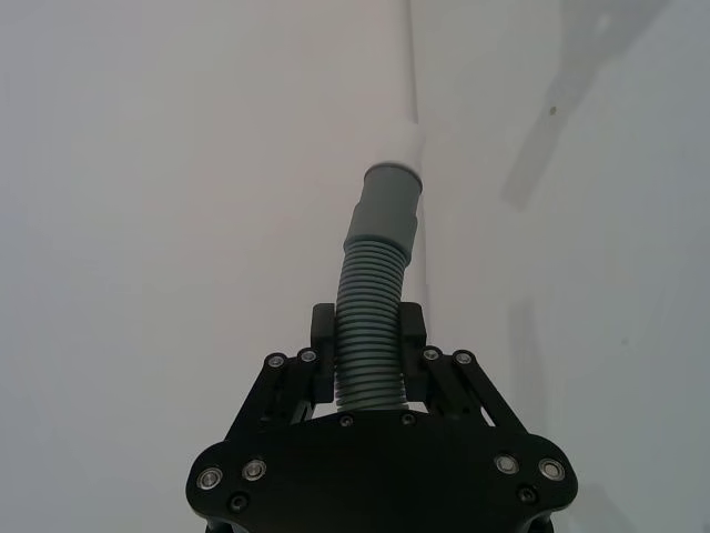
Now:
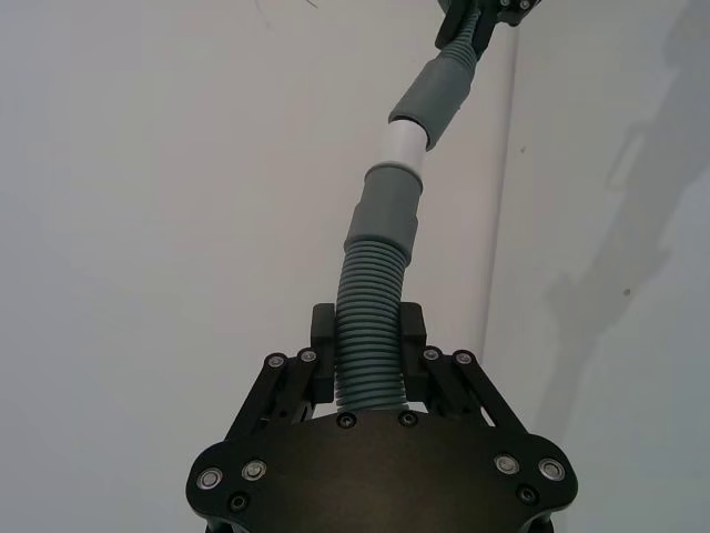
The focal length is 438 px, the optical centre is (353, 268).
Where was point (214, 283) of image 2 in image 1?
[86, 192]
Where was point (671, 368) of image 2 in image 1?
[587, 183]
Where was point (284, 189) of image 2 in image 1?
[142, 61]
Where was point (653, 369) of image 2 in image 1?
[570, 188]
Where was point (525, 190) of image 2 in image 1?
[427, 17]
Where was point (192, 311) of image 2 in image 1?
[68, 229]
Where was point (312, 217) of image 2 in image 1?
[186, 91]
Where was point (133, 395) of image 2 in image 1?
[26, 335]
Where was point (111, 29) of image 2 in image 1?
out of view
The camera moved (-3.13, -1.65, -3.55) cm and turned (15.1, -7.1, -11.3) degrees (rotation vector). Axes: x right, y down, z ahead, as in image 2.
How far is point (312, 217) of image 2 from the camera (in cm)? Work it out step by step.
Match in image 1: (186, 91)
Lens distortion: small
With the camera's turn undone = (186, 91) rotated by (-15.1, 7.1, 11.3) degrees = (278, 197)
Disparity in x = 278 − 312 = -34 px
Pixels from centre = 278 − 353 = -75 px
Depth = (focal length × move right − pixels from centre × move ahead) ÷ disparity = (438 × (-3.13) − (-75) × (-3.55)) ÷ (-34) = (-1370.94 − 266.25) ÷ (-34) = -1637.19 ÷ (-34) = 48.2 cm
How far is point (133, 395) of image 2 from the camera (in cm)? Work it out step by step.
Match in image 1: (26, 335)
Lens distortion: small
With the camera's turn undone = (26, 335) rotated by (-15.1, 7.1, 11.3) degrees = (71, 388)
Disparity in x = 71 − 133 = -62 px
Pixels from centre = 71 − 353 = -282 px
Depth = (focal length × move right − pixels from centre × move ahead) ÷ disparity = (438 × (-3.13) − (-282) × (-3.55)) ÷ (-62) = (-1370.94 − 1001.1) ÷ (-62) = -2372.04 ÷ (-62) = 38.3 cm
